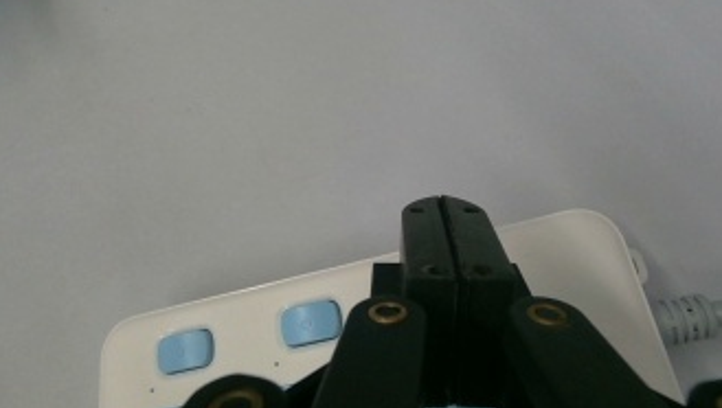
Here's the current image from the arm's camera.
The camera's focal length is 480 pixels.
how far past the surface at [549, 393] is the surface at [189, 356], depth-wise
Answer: Approx. 9.8 centimeters.
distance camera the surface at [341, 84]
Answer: Approx. 20.0 centimeters.
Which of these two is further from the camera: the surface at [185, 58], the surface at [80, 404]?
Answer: The surface at [185, 58].
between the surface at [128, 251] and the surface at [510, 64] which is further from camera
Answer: The surface at [128, 251].
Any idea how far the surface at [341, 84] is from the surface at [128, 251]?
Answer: Approx. 11.4 centimeters.
